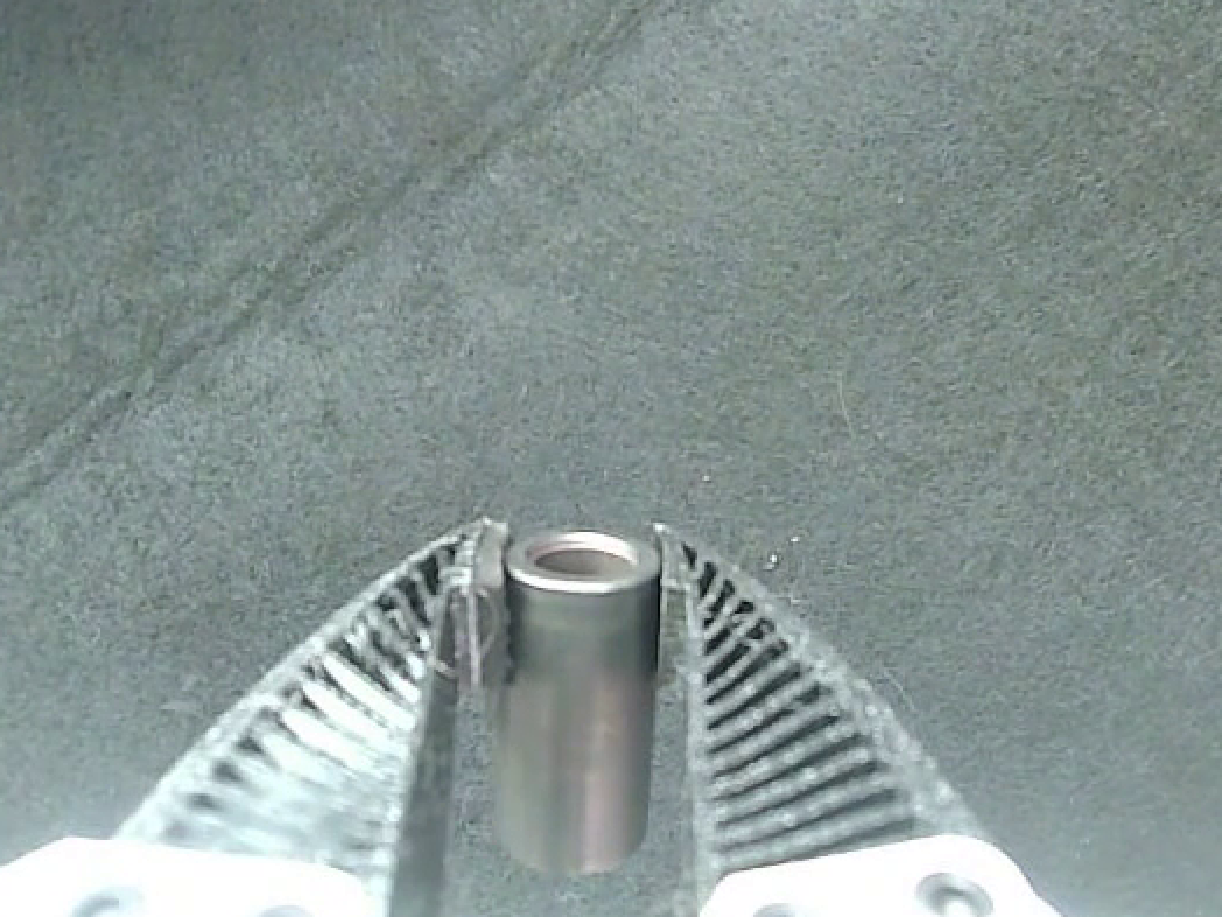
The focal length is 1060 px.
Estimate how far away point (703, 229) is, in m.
0.210
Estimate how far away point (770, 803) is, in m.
0.088
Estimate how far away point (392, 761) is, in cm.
9.2
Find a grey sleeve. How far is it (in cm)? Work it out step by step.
Position in the image: (574, 715)
Edge pixels: (561, 874), (578, 533)
Size in the image = sqrt((578 - 561)^2 + (874 - 533)^2) = 341 px
Actual size ≈ 4.0 cm
Depth = focal length * actual size / size in the image = 1060 * 4.0 / 341 = 12.4 cm
